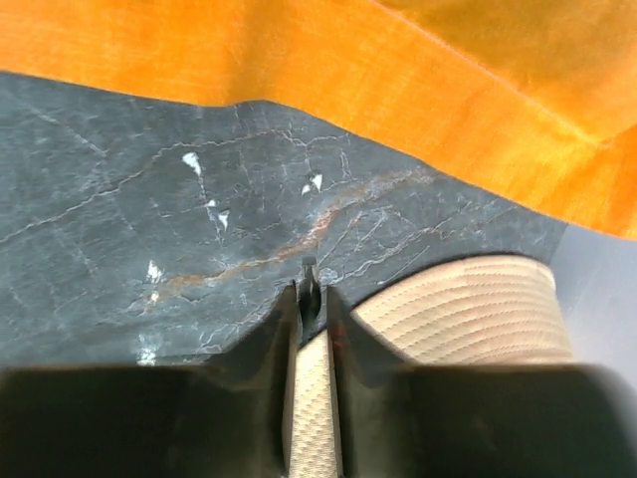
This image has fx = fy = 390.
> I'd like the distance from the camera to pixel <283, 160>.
14.9 centimetres
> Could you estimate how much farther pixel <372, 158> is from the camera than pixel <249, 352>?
8.1 centimetres
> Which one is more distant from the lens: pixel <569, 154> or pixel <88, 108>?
Pixel <569, 154>
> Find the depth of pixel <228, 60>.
11.6 centimetres
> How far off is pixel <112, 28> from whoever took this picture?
10.2 centimetres
